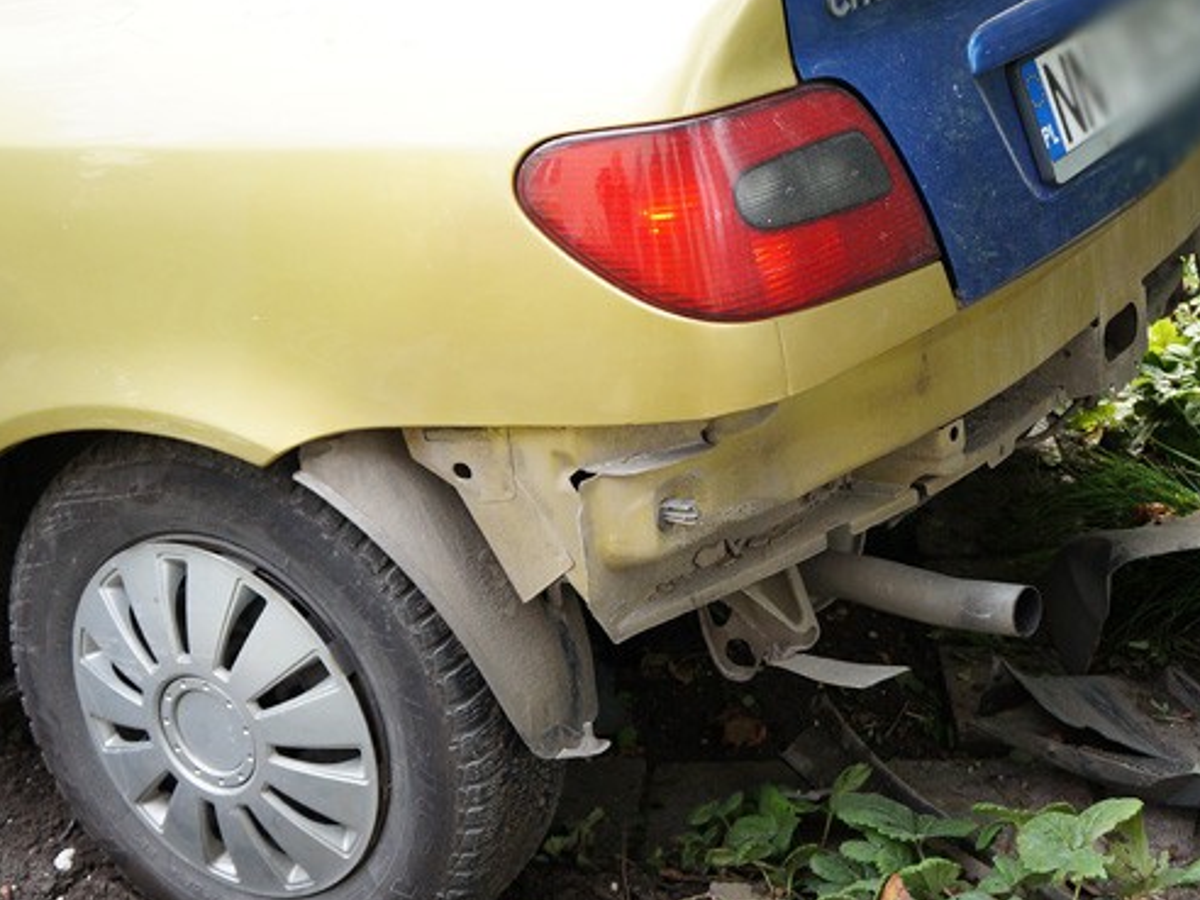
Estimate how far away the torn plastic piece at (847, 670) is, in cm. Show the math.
Edge pixels: (767, 662), (893, 679)
Real span: about 18.2 cm
Apparent span = sqrt((893 - 767)^2 + (679 - 662)^2) = 127 px
Focal length: about 1890 px
Distance from the camera = focal length * real span / apparent span = 1890 * 18.2 / 127 = 270.9 cm
